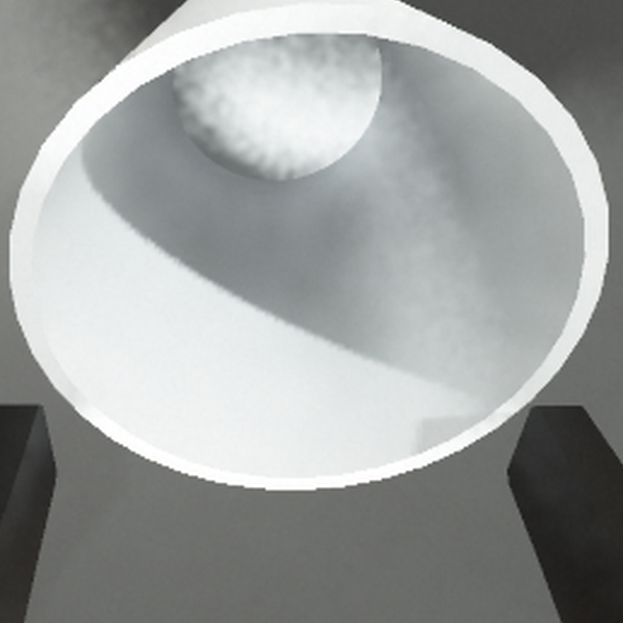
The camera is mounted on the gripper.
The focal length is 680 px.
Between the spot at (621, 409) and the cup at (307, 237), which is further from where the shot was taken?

the spot at (621, 409)

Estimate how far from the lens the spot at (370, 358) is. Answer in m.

0.136 metres

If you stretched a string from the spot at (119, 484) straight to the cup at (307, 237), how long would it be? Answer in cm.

14.9 centimetres

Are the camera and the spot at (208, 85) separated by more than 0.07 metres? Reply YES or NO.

YES

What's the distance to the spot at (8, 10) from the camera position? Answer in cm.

15.0 centimetres

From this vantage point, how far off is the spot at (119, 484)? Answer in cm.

26.2 centimetres

